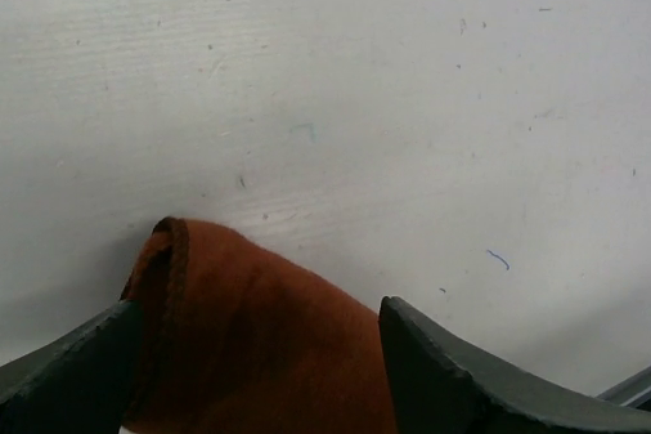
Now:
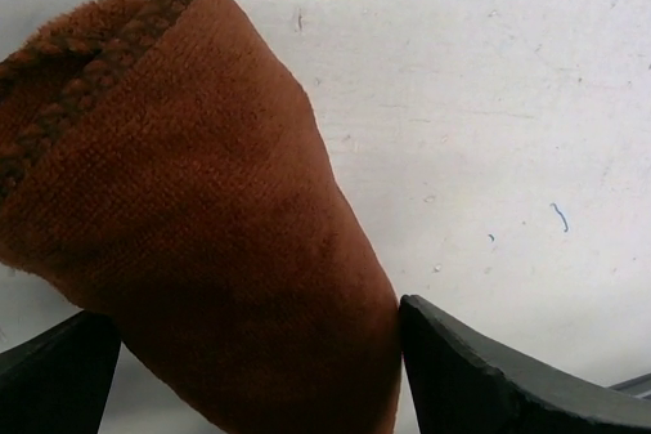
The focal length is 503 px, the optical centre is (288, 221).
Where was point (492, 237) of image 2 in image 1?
[443, 290]
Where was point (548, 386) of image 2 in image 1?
on the gripper
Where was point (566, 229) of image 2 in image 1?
[508, 267]
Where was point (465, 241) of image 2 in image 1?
[420, 299]
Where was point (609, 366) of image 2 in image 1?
[600, 372]
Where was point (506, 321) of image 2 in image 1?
hidden
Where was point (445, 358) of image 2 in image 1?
on the gripper
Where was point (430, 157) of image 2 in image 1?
[369, 244]
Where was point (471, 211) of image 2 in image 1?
[417, 275]
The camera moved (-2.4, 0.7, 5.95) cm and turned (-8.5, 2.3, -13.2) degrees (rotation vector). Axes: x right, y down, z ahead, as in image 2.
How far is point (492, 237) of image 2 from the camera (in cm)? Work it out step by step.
In image 1: (443, 290)
Lens distortion: small
With the camera's turn undone = (443, 290) rotated by (8.5, -2.3, 13.2) degrees = (408, 246)
Parallax in x = 408 - 492 = -84 px
Pixels from centre = 408 - 288 = 120 px
Depth = (focal length * move right - pixels from centre * move ahead) / parallax = (503 * (-2.4) - 120 * 5.95) / (-84) = (-1207.2 - 714) / (-84) = -1921.2 / (-84) = 22.9 cm
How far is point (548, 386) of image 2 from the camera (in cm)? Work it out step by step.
In image 1: it moves with the camera, so can't triangulate
Estimated depth ~ 8.2 cm
